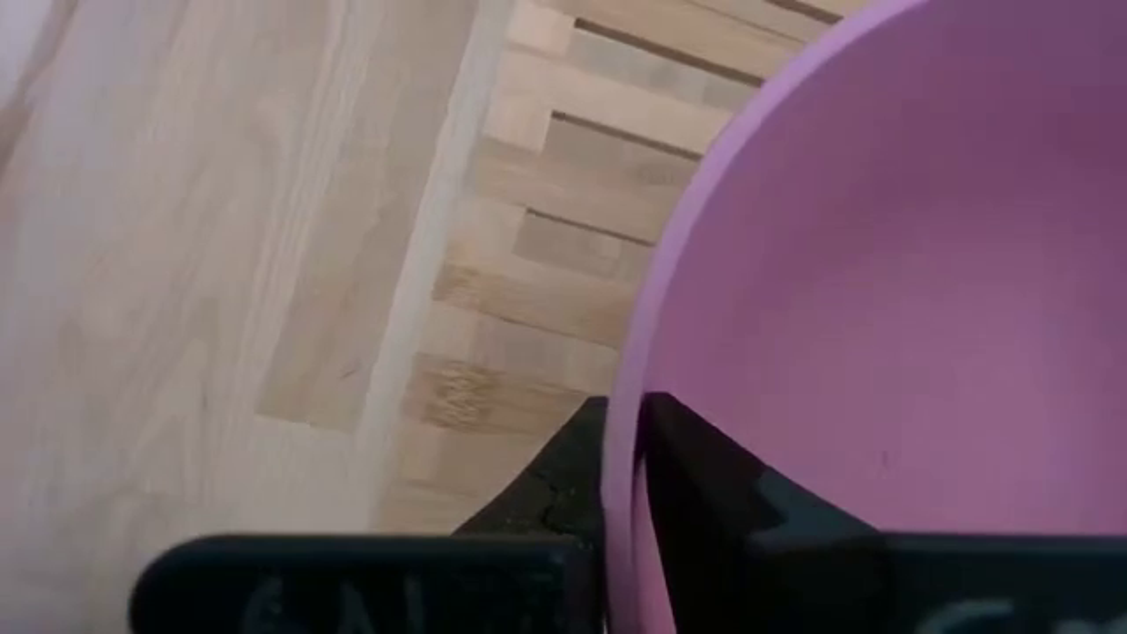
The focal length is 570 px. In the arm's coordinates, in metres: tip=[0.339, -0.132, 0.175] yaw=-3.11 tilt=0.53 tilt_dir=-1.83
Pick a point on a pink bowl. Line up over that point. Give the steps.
Pink bowl: at (883, 310)
Spot straight below the gripper: (527, 409)
Offset right in the picture ≈ 0.076 m
Offset up in the picture ≈ 0.026 m
Picture right, in the arm's axes = (cos(yaw), sin(yaw)) = (cos(-3.11), sin(-3.11)) = (-1.000, -0.032)
Picture up, in the arm's axes = (-sin(yaw), cos(yaw)) = (0.032, -1.000)
Move = offset right × picture right + offset up × picture up = 0.076 × (-1.000, -0.032) + 0.026 × (0.032, -1.000) = (-0.075, -0.028) m
Target = tip + move = (0.339, -0.132) + (-0.075, -0.028) = (0.264, -0.160) m
Length of the move = √((-0.075)² + (-0.028)²) = 0.080 m
Lined up before moving (within 0.02 m)? 0.080 ≥ 0.02, so no
